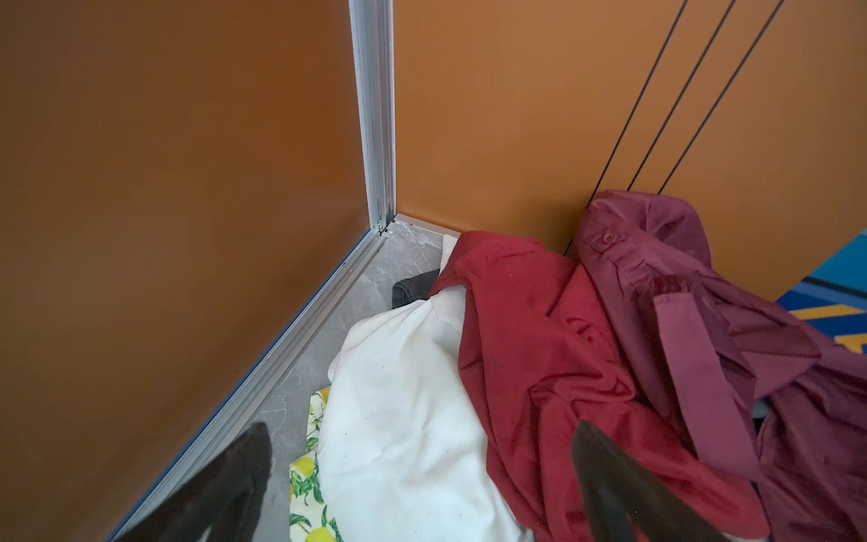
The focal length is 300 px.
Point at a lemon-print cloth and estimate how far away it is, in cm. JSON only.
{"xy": [311, 522], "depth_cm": 26.5}
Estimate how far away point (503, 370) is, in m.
0.245
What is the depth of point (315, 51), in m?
0.351
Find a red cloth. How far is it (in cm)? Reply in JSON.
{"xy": [546, 377], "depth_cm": 25.5}
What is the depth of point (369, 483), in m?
0.256
